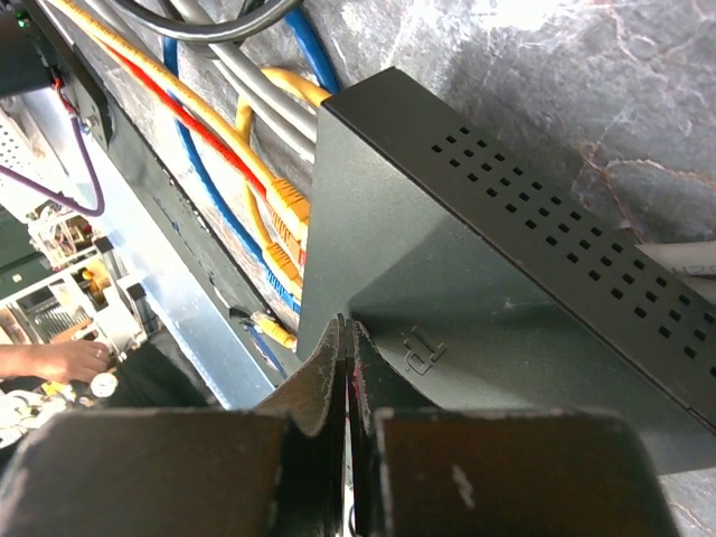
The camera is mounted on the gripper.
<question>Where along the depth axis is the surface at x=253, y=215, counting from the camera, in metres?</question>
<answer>0.212 m</answer>
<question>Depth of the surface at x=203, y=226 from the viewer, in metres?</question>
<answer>0.341 m</answer>
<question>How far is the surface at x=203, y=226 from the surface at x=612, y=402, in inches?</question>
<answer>12.4 in</answer>
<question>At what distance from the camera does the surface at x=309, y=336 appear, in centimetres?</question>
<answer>18.7 cm</answer>
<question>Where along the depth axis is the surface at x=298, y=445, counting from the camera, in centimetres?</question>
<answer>3.9 cm</answer>
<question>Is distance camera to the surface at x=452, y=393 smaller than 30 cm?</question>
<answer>yes</answer>
